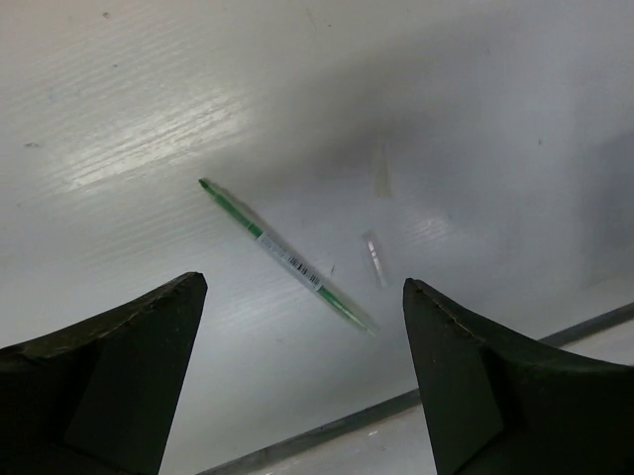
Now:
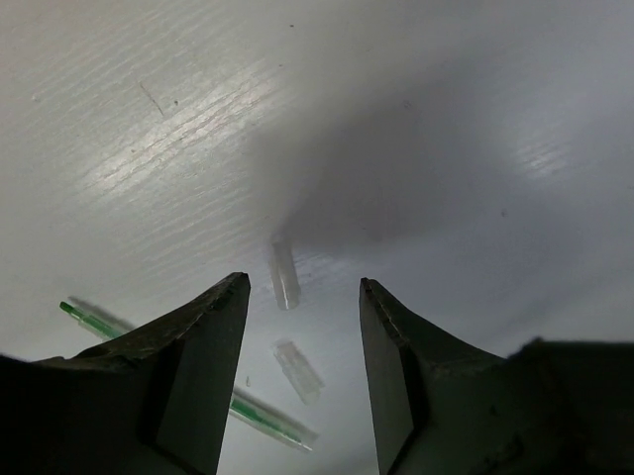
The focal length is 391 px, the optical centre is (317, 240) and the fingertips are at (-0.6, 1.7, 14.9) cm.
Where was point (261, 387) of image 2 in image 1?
[342, 275]
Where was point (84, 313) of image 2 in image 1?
[215, 192]
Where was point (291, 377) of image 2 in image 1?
[372, 265]
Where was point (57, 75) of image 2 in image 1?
out of view
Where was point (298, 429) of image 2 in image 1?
[367, 317]
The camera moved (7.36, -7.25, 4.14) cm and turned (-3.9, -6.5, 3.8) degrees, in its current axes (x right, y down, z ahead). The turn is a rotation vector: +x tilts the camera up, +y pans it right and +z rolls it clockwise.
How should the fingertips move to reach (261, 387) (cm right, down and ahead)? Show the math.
In image 1: (342, 275)
Lens distortion: small
Corrected for the turn = (342, 275) rotated by (3.9, 6.5, -3.8) degrees = (388, 245)
Parallax in y = 245 − 387 = -142 px
Pixels from centre = 245 − 240 = 5 px
Depth = (focal length × move down − pixels from centre × move ahead) / parallax = (391 × (-7.25) − 5 × 4.14) / (-142) = (-2834.75 − 20.7) / (-142) = -2855.45 / (-142) = 20.1 cm
Right of the camera = (x − centre x) × depth / focal length = (261 − 317) × 20.1 / 391 = -2.9 cm
Down from the camera = (y − centre y) × depth / focal length = (387 − 240) × 20.1 / 391 = 7.6 cm
Offset = (right, down, depth) − fingertips = (-2.9, 7.6, 20.1) − (-0.6, 1.7, 14.9) = (-2.3, 5.9, 5.2) cm
Between the fingers? no
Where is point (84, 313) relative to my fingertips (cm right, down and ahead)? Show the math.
In image 1: (215, 192)
Lens distortion: small
Corrected for the turn = (215, 192) rotated by (3.9, 6.5, -3.8) degrees = (257, 172)
Parallax in x = 257 − 84 = 173 px
Pixels from centre = 257 − 317 = -60 px
Depth = (focal length × move right − pixels from centre × move ahead) / parallax = (391 × 7.36 − (-60) × 4.14) / 173 = (2877.76 − (-248.4)) / 173 = 3126.16 / 173 = 18.1 cm
Right of the camera = (x − centre x) × depth / focal length = (84 − 317) × 18.1 / 391 = -10.8 cm
Down from the camera = (y − centre y) × depth / focal length = (313 − 240) × 18.1 / 391 = 3.4 cm
Offset = (right, down, depth) − fingertips = (-10.8, 3.4, 18.1) − (-0.6, 1.7, 14.9) = (-10.2, 1.7, 3.2) cm
Between the fingers? no
